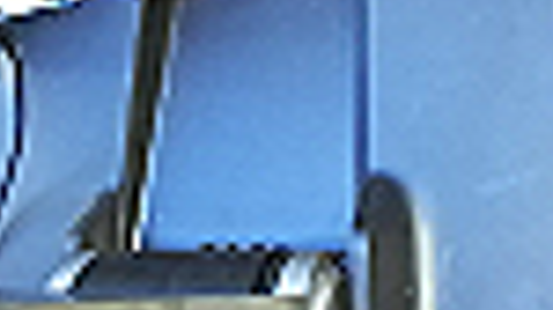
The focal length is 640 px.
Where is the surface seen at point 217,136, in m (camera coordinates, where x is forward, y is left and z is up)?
(0.526, 0.049, 0.015)

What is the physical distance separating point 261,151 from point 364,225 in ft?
0.405

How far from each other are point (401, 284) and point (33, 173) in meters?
0.324

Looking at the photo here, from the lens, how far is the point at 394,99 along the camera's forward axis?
453 millimetres

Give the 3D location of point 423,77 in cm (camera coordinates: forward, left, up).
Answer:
(45.1, -9.9, 5.2)

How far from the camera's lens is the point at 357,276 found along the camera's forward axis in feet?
1.276

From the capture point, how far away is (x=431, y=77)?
0.450 m

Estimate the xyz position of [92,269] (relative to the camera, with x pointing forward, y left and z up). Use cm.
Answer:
(40.0, 11.8, -7.3)

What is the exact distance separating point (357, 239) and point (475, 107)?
0.120 metres

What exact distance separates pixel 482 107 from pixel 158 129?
260 mm

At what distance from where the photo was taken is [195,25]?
1.905 ft

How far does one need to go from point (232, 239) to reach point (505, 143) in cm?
20.1

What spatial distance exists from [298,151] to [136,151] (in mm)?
136

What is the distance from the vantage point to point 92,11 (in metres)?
0.576

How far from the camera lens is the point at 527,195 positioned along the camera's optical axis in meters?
0.407

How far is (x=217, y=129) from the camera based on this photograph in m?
0.530

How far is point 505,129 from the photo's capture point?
1.390 ft

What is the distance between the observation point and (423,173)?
43.0 centimetres
